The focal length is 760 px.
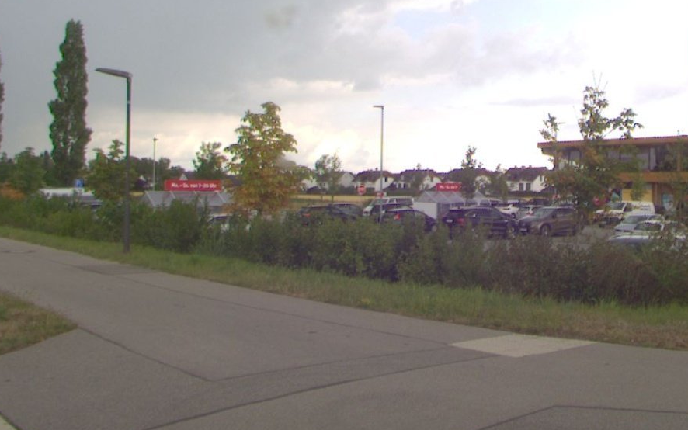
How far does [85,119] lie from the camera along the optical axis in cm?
7773

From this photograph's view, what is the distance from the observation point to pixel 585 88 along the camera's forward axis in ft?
48.1

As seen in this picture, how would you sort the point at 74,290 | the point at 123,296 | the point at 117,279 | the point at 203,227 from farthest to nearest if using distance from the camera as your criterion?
1. the point at 203,227
2. the point at 117,279
3. the point at 74,290
4. the point at 123,296

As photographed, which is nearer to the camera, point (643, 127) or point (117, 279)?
point (117, 279)

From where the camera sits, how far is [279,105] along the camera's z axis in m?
25.1

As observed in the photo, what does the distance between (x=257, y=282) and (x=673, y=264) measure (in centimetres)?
630

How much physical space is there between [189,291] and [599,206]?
7.97 meters

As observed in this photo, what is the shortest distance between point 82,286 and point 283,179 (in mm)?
12913

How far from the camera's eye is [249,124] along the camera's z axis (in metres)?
25.8

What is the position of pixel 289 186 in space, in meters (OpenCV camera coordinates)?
(-1.70, -0.89, 25.20)

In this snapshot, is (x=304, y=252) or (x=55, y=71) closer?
(x=304, y=252)

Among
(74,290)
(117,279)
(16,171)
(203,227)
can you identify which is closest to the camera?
(74,290)

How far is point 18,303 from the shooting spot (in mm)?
9965

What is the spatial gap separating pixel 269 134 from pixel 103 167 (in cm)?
1419

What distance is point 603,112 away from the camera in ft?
45.7

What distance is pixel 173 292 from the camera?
37.3 feet

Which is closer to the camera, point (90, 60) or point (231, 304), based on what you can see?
point (231, 304)

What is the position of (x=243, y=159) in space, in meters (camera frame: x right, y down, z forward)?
(-3.12, -1.72, 25.18)

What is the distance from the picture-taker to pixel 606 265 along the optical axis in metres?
11.9

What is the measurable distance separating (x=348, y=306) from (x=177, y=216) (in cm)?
1699

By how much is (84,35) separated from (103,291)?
72569 mm

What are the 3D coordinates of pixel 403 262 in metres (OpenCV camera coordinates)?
(1.36, 1.03, 17.17)

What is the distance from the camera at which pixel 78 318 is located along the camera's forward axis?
8712 millimetres
